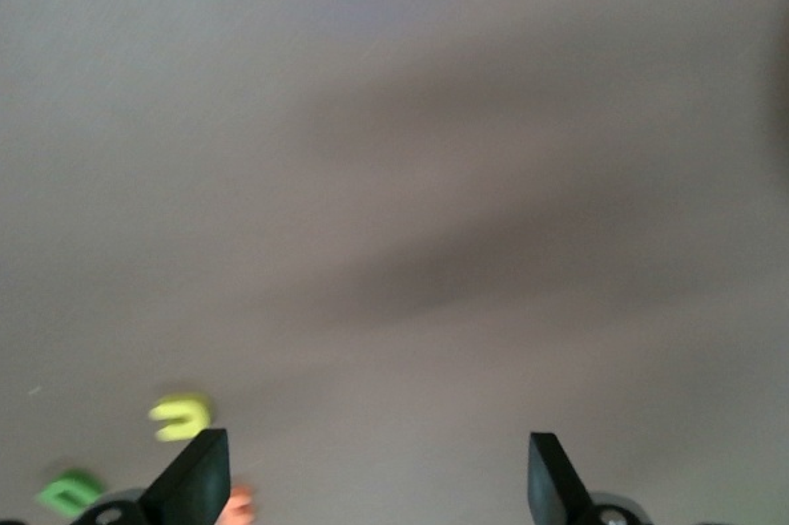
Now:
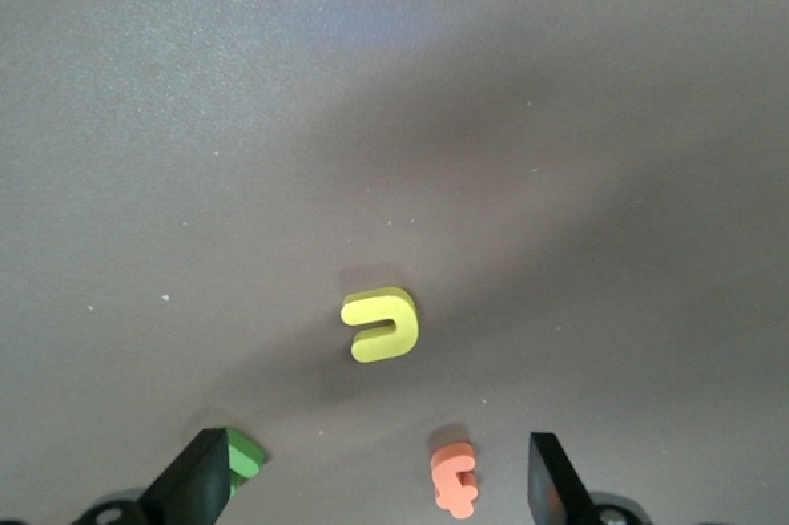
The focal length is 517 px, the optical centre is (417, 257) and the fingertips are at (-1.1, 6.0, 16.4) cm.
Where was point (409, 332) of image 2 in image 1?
[197, 425]
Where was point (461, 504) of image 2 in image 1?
out of view
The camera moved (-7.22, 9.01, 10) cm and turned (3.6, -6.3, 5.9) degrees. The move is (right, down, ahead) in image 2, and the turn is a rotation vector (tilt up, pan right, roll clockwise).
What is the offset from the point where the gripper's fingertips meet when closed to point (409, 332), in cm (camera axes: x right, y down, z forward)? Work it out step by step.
Match in image 1: (197, 425)
Lens distortion: small
Without the rotation = (197, 425) rotated by (-3.6, 6.3, -5.9) degrees = (277, 473)
Disparity in y = 473 - 332 = 141 px
Pixels from centre = 473 - 257 = 216 px
Depth = (focal length * move down - pixels from centre * move ahead) / disparity = (517 * 9.01 - 216 * 10) / 141 = (4658.17 - 2160) / 141 = 2498.17 / 141 = 17.7 cm
Right of the camera = (x - centre x) * depth / focal length = (409 - 417) * 17.7 / 517 = -0.3 cm
Down from the camera = (y - centre y) * depth / focal length = (332 - 257) * 17.7 / 517 = 2.6 cm
Offset = (right, down, depth) - fingertips = (-0.3, 2.6, 17.7) - (-1.1, 6.0, 16.4) = (0.8, -3.4, 1.3) cm
Between the fingers? no
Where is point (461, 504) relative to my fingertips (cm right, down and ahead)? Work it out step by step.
Match in image 1: out of view, so can't triangulate
Estimated depth ~ 19.8 cm
Right of the camera = (x - centre x) * depth / focal length = (461 - 417) * 19.8 / 517 = 1.7 cm
Down from the camera = (y - centre y) * depth / focal length = (504 - 257) * 19.8 / 517 = 9.5 cm
Offset = (right, down, depth) - fingertips = (1.7, 9.5, 19.8) - (-1.1, 6.0, 16.4) = (2.8, 3.5, 3.4) cm
Between the fingers? no
